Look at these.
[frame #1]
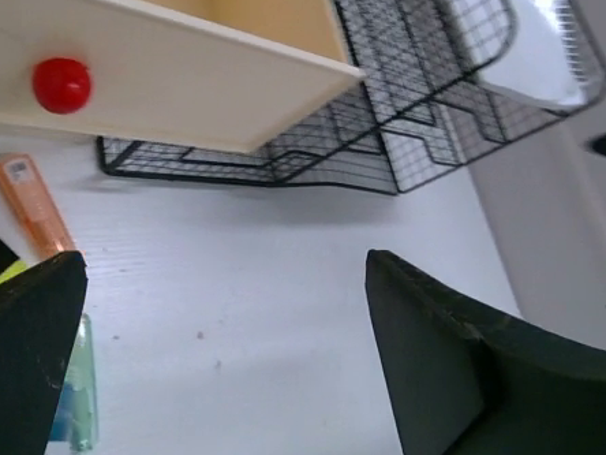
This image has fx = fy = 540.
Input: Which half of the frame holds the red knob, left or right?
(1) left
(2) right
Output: 1
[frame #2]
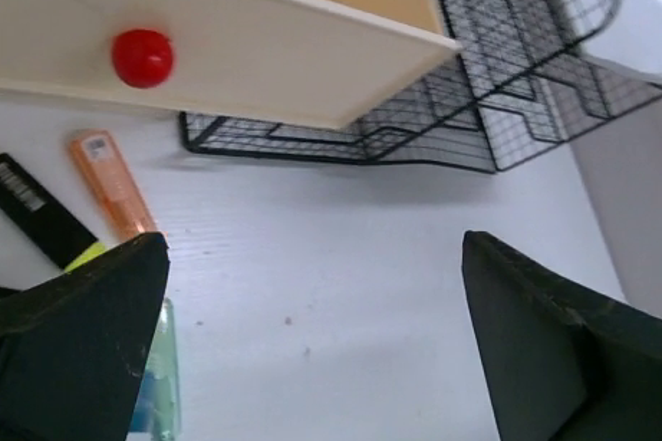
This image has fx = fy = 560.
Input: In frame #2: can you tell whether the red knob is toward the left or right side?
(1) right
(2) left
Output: 2
